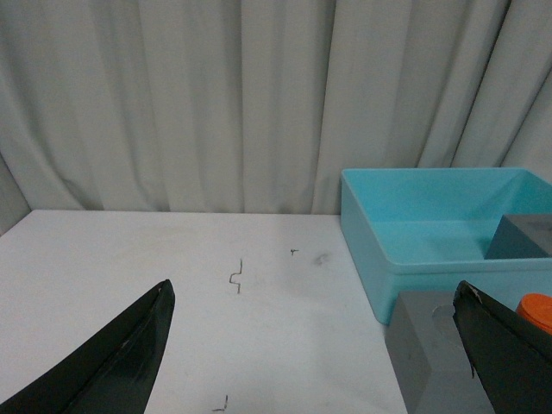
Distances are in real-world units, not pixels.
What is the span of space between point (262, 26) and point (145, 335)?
0.45 metres

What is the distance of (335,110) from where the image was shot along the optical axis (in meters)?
0.50

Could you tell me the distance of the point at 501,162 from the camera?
1.870 feet

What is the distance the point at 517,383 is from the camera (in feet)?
0.25

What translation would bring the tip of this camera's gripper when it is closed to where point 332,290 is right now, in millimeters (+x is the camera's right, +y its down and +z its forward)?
(67, 84, 361)

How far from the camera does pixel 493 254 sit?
493mm

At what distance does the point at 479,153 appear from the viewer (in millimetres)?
548

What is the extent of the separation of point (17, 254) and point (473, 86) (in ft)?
2.38

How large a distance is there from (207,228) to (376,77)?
35.0cm

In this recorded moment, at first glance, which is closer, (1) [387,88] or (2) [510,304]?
(2) [510,304]

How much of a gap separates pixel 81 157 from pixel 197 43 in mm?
276

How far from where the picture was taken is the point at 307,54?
46.3cm

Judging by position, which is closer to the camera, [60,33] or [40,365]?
[40,365]

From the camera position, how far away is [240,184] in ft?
1.93

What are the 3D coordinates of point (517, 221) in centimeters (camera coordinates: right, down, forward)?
(32.3, 1.2, 45.6)

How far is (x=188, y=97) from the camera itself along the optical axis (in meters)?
0.49

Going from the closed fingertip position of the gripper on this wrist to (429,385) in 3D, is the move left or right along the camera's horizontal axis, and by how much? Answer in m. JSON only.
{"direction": "right", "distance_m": 0.120}

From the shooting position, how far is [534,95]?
1.659 ft

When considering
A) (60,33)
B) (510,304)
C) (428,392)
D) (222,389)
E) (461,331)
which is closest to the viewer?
(461,331)

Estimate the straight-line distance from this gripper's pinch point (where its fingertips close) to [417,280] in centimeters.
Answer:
30.3

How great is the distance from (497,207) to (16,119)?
2.599ft

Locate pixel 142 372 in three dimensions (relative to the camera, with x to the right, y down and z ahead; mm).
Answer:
(-32, 38, 82)

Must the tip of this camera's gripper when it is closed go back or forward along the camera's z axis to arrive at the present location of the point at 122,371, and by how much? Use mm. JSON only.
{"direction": "back", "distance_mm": 29}

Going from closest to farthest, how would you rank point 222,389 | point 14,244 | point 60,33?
point 222,389 → point 60,33 → point 14,244

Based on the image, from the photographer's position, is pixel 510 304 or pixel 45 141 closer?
pixel 510 304

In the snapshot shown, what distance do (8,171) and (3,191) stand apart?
3.7 centimetres

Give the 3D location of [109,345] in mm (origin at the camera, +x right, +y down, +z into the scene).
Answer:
(-35, 28, 72)
